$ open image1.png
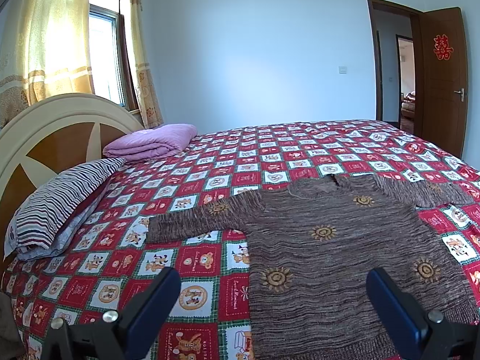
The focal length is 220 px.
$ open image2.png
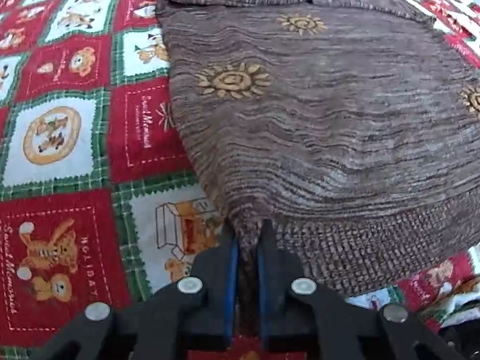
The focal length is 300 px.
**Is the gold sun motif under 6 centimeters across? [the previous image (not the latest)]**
yes

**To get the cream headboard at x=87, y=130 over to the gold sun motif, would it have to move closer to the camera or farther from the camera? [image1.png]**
closer

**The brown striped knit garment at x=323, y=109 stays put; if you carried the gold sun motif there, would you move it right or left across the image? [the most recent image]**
right

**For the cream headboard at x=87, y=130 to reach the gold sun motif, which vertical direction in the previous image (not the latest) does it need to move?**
down

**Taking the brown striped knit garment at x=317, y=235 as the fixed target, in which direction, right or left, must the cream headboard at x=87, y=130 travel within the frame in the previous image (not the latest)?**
right

